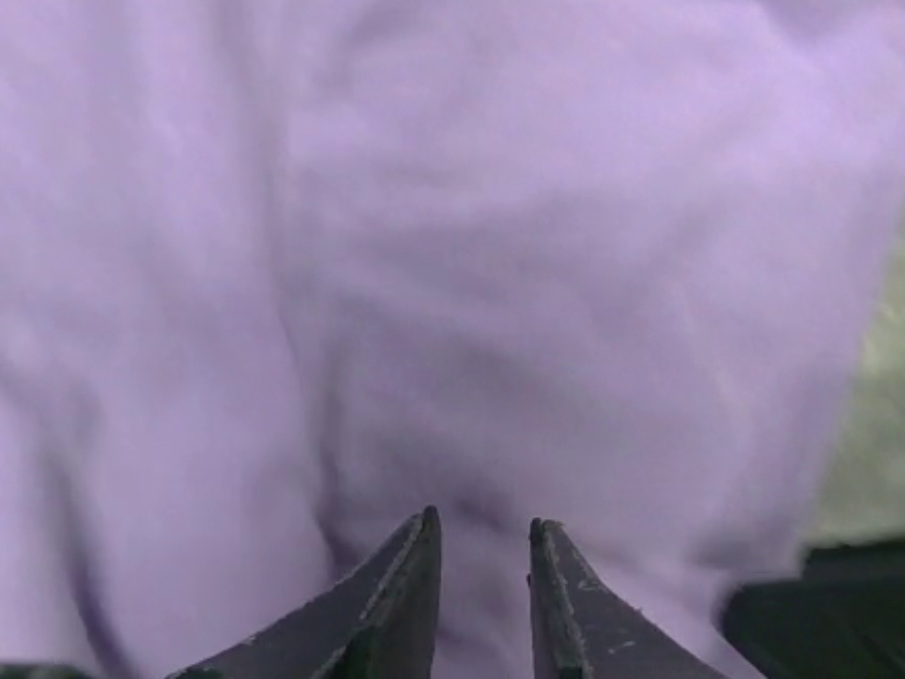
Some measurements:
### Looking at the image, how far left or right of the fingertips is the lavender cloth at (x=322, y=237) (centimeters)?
Probably 3.7 cm to the left.

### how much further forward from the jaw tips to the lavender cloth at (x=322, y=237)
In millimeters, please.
63 mm or so.

